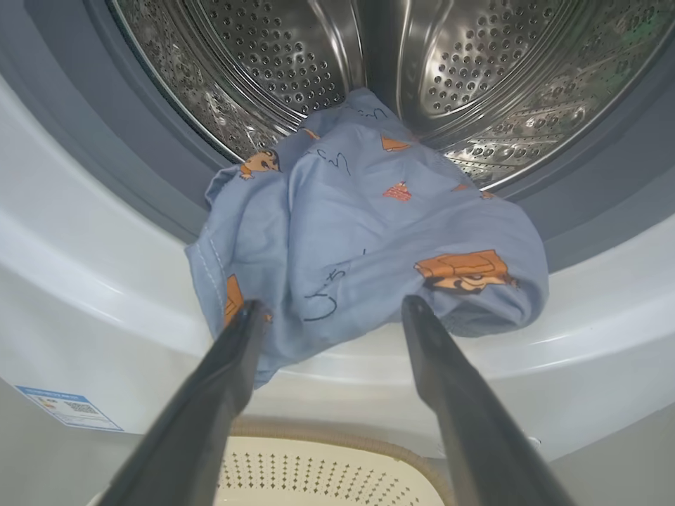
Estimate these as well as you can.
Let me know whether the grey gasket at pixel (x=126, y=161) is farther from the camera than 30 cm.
No.

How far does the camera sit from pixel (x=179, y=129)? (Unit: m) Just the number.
0.18

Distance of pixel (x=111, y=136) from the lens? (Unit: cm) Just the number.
14

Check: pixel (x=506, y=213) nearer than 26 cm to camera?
Yes.

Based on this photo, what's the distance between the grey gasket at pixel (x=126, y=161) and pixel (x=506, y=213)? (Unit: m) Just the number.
0.17

